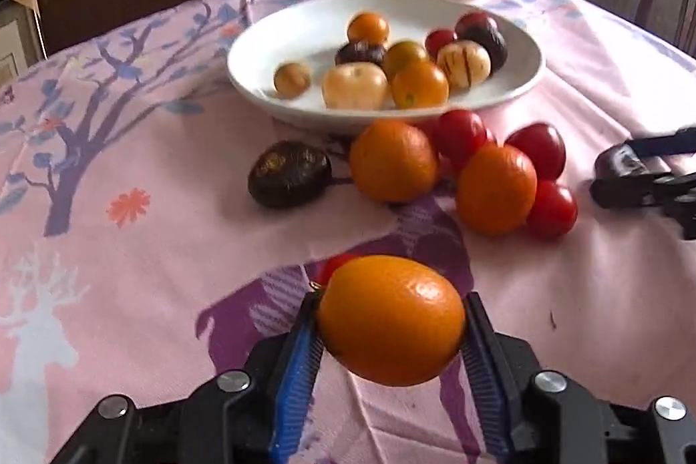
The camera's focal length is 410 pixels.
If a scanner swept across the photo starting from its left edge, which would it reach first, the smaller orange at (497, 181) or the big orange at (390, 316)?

the big orange

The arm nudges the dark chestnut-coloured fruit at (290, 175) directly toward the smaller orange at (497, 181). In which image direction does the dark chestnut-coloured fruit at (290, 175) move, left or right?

right

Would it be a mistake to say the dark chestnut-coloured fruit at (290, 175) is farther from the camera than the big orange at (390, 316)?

no

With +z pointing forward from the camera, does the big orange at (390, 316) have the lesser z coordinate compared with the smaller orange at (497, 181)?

yes

